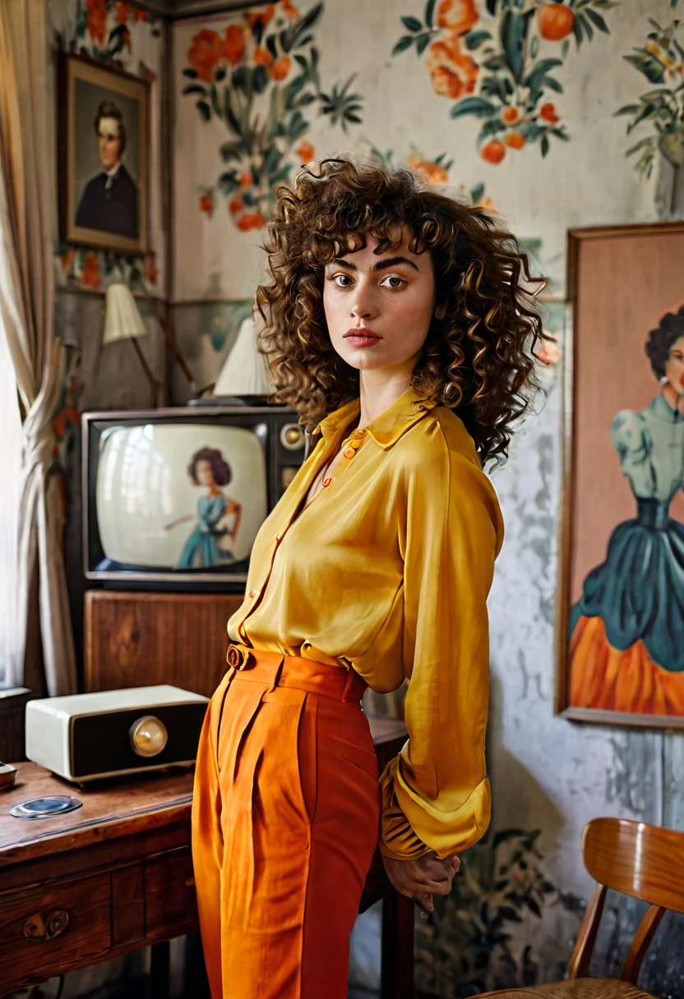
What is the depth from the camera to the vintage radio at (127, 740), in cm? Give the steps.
Edge pixels: (26, 744), (202, 724)
Real size across the line of sight ≈ 28.1 cm
Size in the image = sqrt((202 - 26)^2 + (744 - 724)^2) = 177 px
Focal length ≈ 1010 px
Distance = focal length * real size / size in the image = 1010 * 28.1 / 177 = 160.3 cm
